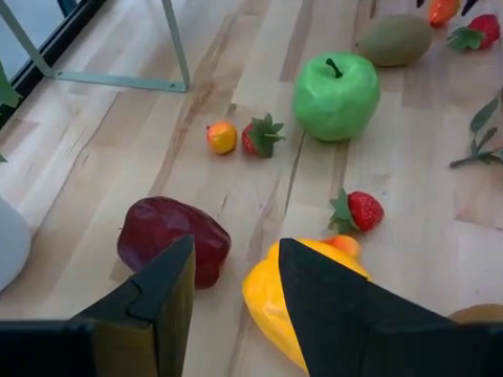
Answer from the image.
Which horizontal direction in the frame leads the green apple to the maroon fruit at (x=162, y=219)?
Left.
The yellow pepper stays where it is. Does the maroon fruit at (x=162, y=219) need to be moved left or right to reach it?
Right.
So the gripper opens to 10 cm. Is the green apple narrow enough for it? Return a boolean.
True
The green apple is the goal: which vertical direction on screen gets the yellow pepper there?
Up.
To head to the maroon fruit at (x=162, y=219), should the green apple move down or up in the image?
Down.
